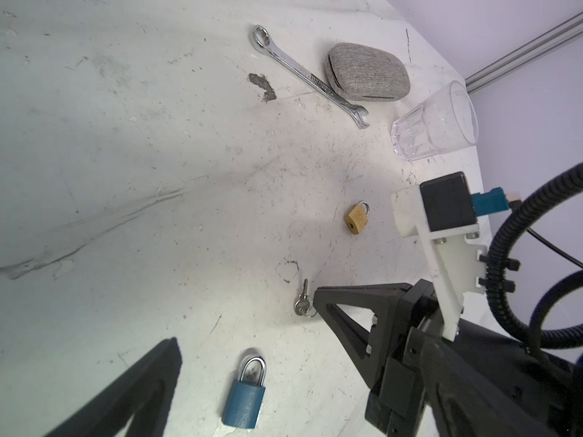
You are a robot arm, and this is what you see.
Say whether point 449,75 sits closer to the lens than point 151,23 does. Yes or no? no
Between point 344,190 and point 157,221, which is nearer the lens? point 157,221
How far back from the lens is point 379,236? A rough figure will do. 0.31 m
